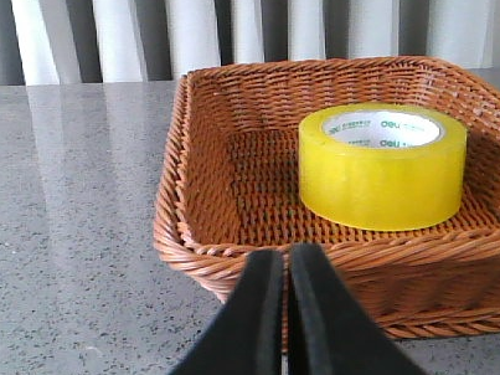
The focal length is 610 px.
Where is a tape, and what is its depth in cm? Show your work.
Position in the image: (379, 164)
Opposite edges: (299, 167), (463, 167)
Apparent size = 463 − 299 = 164 px
Real size ≈ 10.4 cm
Depth = focal length × real size / apparent size = 610 × 10.4 / 164 = 38.7 cm
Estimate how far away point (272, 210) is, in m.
0.407
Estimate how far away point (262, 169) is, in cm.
46.6
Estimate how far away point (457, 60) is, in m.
0.790
